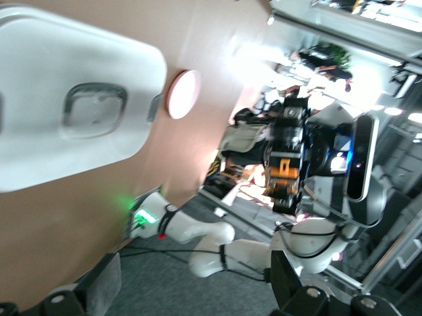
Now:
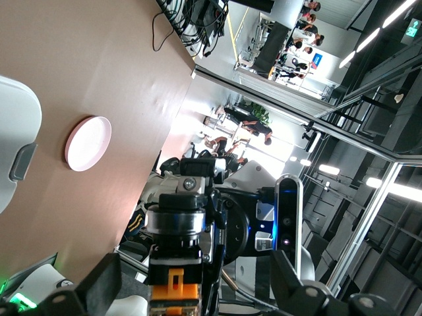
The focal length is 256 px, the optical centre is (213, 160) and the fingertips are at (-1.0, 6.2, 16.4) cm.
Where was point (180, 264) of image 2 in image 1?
[288, 156]
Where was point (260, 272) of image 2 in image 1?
[335, 194]
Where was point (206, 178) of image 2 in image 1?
[302, 109]
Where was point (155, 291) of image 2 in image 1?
[272, 170]
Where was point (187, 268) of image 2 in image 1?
[292, 160]
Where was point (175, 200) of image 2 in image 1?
[285, 120]
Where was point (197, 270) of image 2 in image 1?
[297, 162]
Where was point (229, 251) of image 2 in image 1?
[311, 168]
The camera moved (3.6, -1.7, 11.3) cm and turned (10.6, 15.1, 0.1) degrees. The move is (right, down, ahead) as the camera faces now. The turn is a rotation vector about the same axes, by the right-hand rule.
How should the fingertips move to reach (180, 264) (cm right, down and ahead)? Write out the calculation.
Same point in image 1: (288, 156)
Lens distortion: small
With the camera's turn undone = (288, 156) rotated by (-10.6, -15.1, -0.1) degrees = (219, 203)
Disparity in y = 203 - 264 = -61 px
Pixels from centre = 203 - 160 = 43 px
Depth = (focal length * move down - pixels from centre * move ahead) / disparity = (256 * (-1.7) - 43 * 11.3) / (-61) = (-435.2 - 485.9) / (-61) = -921.1 / (-61) = 15.1 cm
Right of the camera = (x - centre x) * depth / focal length = (180 - 213) * 15.1 / 256 = -1.9 cm
Down from the camera = (y - centre y) * depth / focal length = (264 - 160) * 15.1 / 256 = 6.1 cm
Offset = (right, down, depth) - fingertips = (-1.9, 6.1, 15.1) - (-1.0, 6.2, 16.4) = (-0.9, -0.1, -1.3) cm
Would closing now pinch that exact spot? yes
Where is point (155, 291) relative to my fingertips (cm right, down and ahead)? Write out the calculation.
Same point in image 1: (272, 170)
Lens distortion: small
With the camera's turn undone = (272, 170) rotated by (-10.6, -15.1, -0.1) degrees = (204, 218)
Disparity in y = 218 - 291 = -73 px
Pixels from centre = 218 - 160 = 58 px
Depth = (focal length * move down - pixels from centre * move ahead) / disparity = (256 * (-1.7) - 58 * 11.3) / (-73) = (-435.2 - 655.4) / (-73) = -1090.6 / (-73) = 14.9 cm
Right of the camera = (x - centre x) * depth / focal length = (155 - 213) * 14.9 / 256 = -3.4 cm
Down from the camera = (y - centre y) * depth / focal length = (291 - 160) * 14.9 / 256 = 7.6 cm
Offset = (right, down, depth) - fingertips = (-3.4, 7.6, 14.9) - (-1.0, 6.2, 16.4) = (-2.4, 1.4, -1.5) cm
Would closing now pinch that exact spot? maybe
